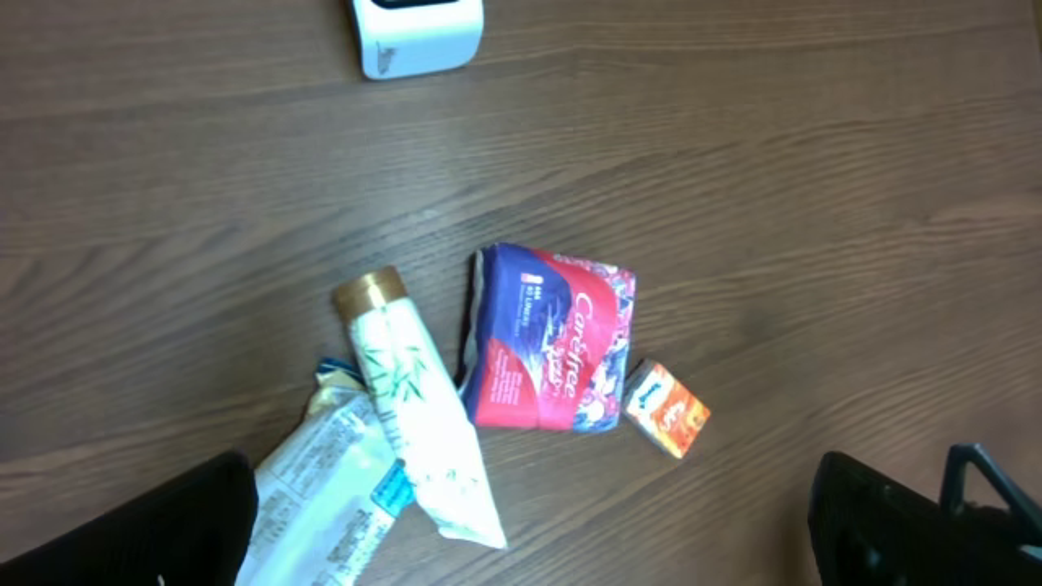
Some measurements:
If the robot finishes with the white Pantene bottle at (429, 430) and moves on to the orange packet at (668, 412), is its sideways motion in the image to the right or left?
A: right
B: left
A
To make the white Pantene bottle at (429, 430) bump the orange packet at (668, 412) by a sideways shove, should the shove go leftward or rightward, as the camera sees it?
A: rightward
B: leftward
A
